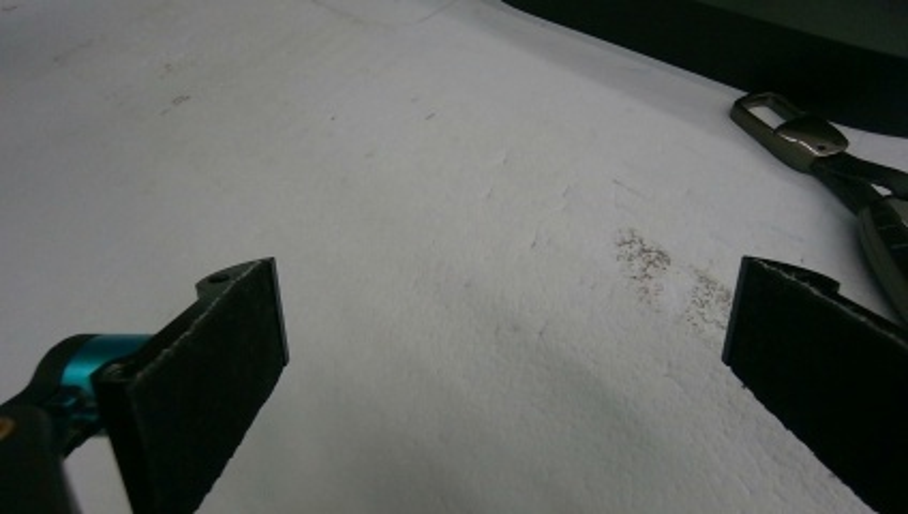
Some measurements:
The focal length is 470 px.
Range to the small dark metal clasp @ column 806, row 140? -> 16.8 centimetres
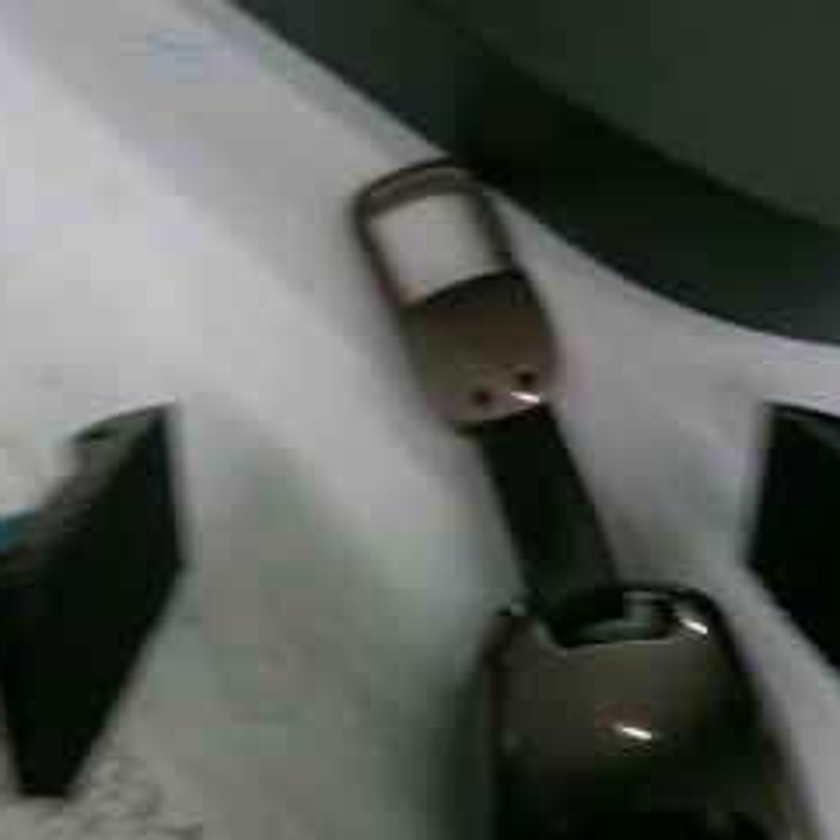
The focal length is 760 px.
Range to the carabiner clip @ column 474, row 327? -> 10.6 centimetres
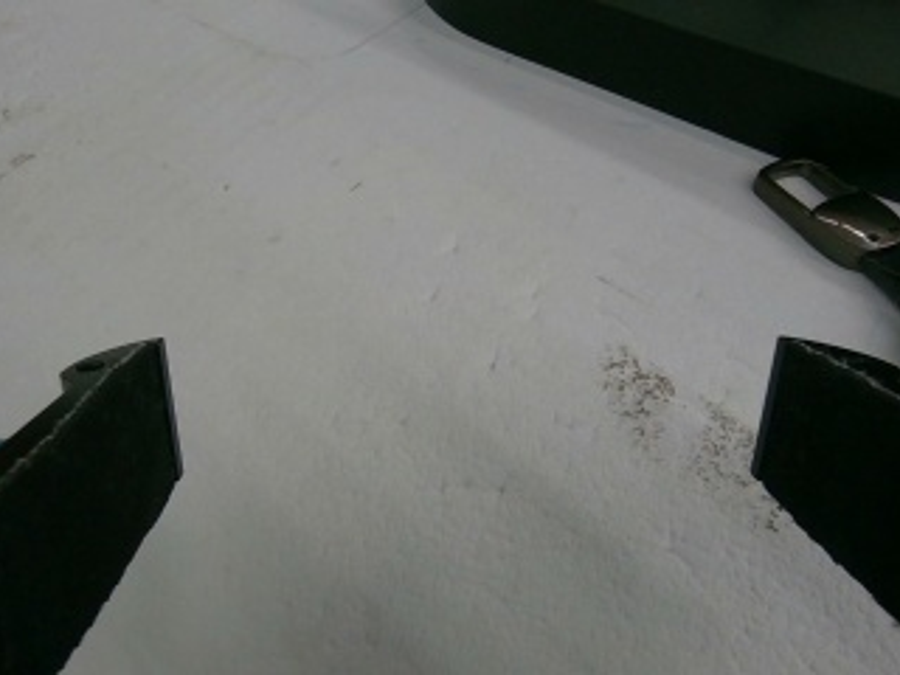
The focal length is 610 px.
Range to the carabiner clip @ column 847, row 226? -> 16.7 centimetres
